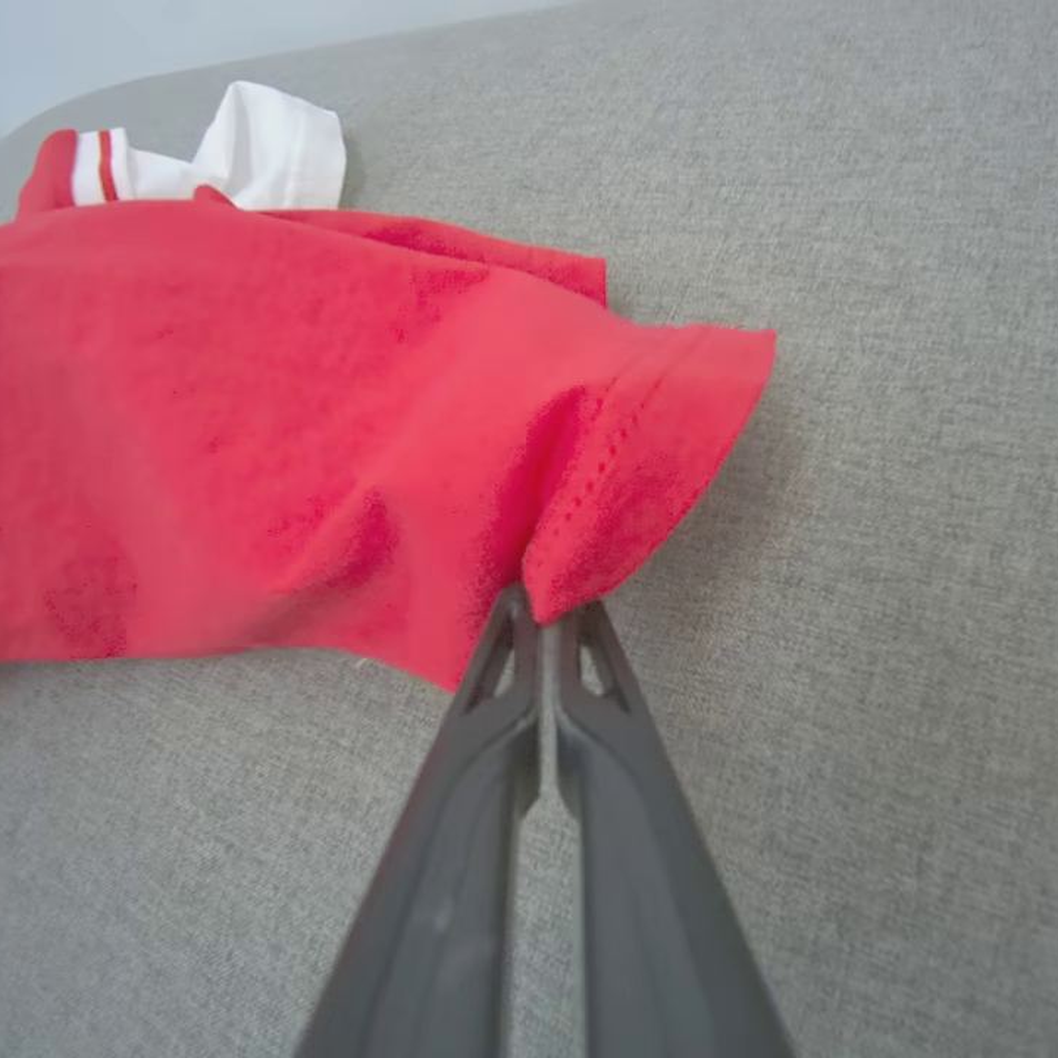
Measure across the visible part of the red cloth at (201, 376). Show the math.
Real size: about 9.8 cm
Edges: (192, 202), (217, 653)
Size in pixels = sqrt((217 - 192)^2 + (653 - 202)^2) = 452 px
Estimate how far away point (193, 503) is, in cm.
14.0
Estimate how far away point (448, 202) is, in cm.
22.0
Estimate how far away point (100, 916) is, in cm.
15.5
